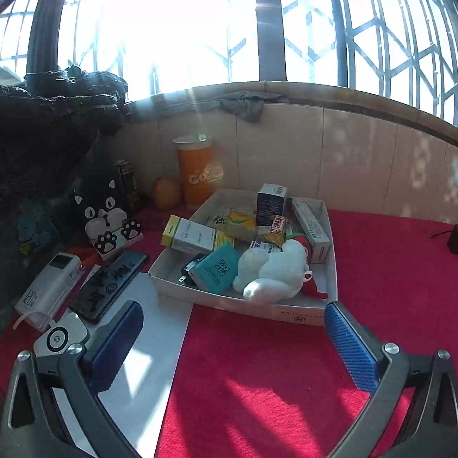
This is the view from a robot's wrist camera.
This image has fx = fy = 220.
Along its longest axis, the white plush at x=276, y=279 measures 10 cm.
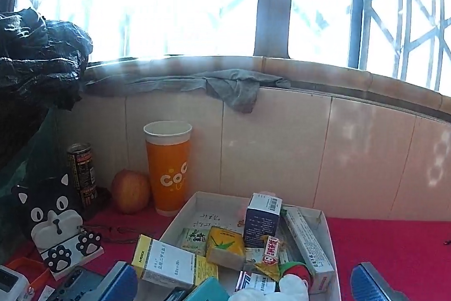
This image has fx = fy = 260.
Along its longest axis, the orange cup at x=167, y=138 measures 18 cm.
